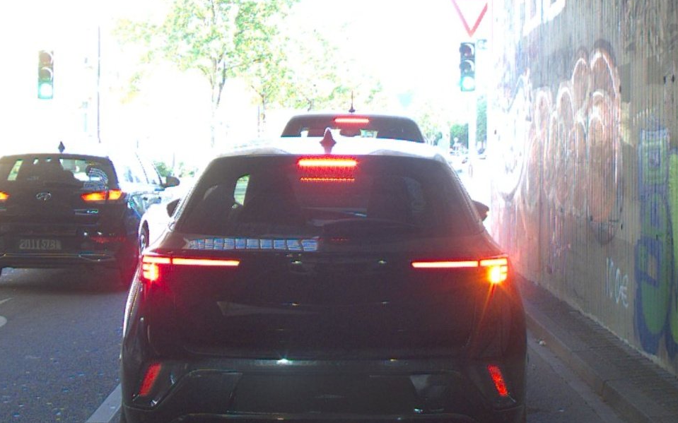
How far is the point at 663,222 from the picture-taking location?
7633 mm

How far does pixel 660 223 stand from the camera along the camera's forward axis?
7632 mm

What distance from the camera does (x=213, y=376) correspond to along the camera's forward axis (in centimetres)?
456

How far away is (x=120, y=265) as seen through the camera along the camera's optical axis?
11782mm

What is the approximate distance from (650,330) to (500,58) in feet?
24.4

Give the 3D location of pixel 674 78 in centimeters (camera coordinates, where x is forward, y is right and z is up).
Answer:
(732, 219, 83)

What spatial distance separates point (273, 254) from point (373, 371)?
593mm

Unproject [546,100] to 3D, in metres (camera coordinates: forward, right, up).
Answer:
(11.78, 2.16, 1.10)

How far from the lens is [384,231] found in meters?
4.67

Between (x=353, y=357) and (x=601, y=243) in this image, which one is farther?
(x=601, y=243)

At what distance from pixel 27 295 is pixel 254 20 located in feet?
152

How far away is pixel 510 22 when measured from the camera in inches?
561

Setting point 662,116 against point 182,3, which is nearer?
point 662,116

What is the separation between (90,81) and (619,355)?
54205mm

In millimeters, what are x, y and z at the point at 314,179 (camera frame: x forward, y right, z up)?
(5071, -105, 140)

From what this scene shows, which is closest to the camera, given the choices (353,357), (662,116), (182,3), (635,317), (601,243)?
(353,357)

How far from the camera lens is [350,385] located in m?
4.48

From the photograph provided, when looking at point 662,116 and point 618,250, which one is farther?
point 618,250

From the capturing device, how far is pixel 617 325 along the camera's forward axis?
29.2ft

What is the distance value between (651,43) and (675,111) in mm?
754

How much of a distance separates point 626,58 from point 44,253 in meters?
6.13

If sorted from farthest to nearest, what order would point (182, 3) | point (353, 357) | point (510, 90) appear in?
point (182, 3) → point (510, 90) → point (353, 357)

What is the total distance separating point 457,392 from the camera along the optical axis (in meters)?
4.72
